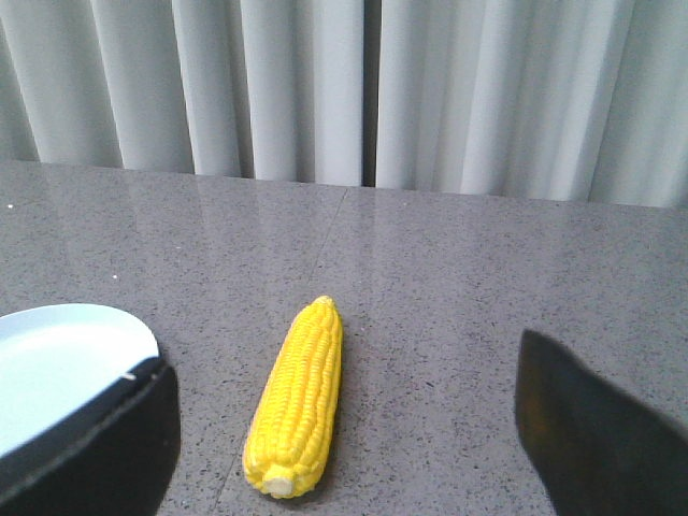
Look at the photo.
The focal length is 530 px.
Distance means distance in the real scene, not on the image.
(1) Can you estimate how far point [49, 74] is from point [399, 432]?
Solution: 693 millimeters
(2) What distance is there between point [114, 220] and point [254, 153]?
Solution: 216 millimeters
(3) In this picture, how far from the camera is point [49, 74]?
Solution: 748 millimeters
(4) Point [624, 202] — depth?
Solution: 701 millimeters
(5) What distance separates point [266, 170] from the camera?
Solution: 761 millimeters
